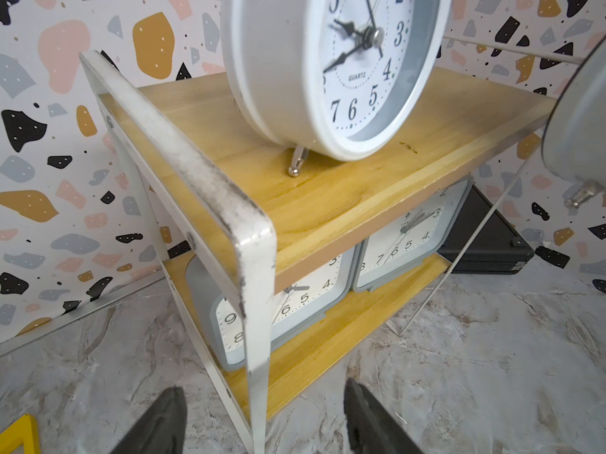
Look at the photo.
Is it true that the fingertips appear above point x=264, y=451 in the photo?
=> yes
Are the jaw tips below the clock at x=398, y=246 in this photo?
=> yes
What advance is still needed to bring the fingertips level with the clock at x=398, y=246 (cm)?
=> about 18.8cm
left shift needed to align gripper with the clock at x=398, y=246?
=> no
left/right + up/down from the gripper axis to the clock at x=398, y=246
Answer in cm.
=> right by 13.9cm and down by 3.8cm
